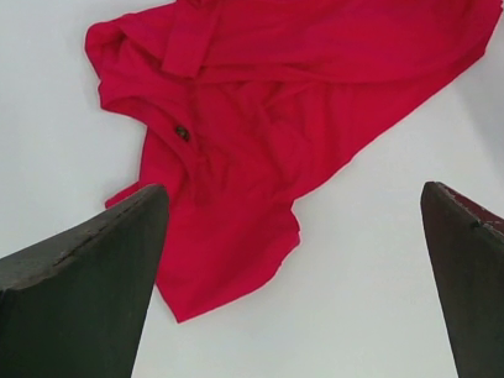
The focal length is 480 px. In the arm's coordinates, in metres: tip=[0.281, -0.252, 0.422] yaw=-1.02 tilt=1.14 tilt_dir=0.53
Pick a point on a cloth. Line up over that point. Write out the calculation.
Cloth: pixel (258, 88)
Spot straight below the gripper: (283, 243)
Offset right in the image ≈ -0.028 m
Offset up in the image ≈ 0.179 m
Image right, in the arm's axes = (cos(yaw), sin(yaw)) = (cos(-1.02), sin(-1.02)) = (0.523, -0.852)
Image up, in the arm's axes = (-sin(yaw), cos(yaw)) = (0.852, 0.523)
Move = offset right × image right + offset up × image up = -0.028 × (0.523, -0.852) + 0.179 × (0.852, 0.523) = (0.138, 0.117) m
New position = tip + move = (0.281, -0.252) + (0.138, 0.117) = (0.419, -0.135) m
Length of the move = √(0.138² + 0.117²) = 0.181 m
Lined up already (within 0.02 m)? 0.181 ≥ 0.02, so no
